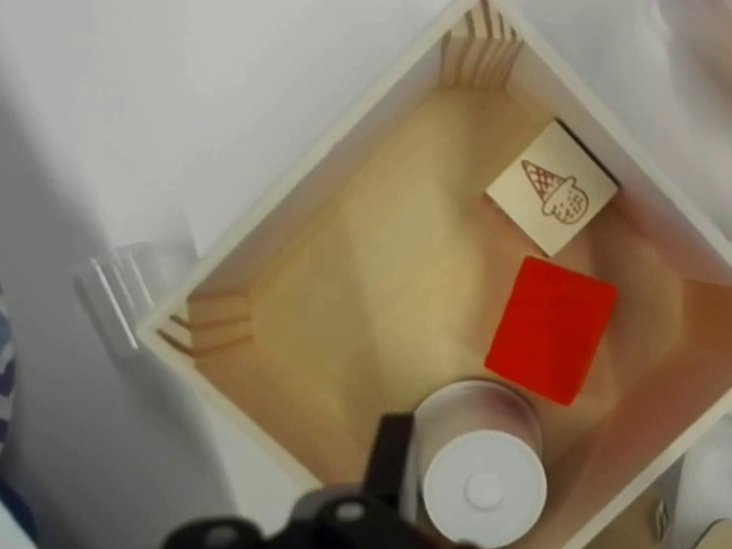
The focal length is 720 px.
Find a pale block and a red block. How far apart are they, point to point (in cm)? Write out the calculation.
Pale block: pixel (551, 189), depth ≈ 22.5 cm
Red block: pixel (549, 330), depth ≈ 23.2 cm
Difference across the image ≈ 4.4 cm
Depth difference = 23.2 - 22.5 = 0.7 cm
Total distance = √(difference across the image² + depth difference²) = √(4.4² + 0.7²) = 4.5 cm
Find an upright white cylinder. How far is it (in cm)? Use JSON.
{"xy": [482, 489], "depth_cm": 21.9}
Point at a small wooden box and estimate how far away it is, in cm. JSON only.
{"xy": [329, 286], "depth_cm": 25.7}
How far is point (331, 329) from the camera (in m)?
0.26
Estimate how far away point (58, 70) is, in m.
0.24
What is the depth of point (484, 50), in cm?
20.3
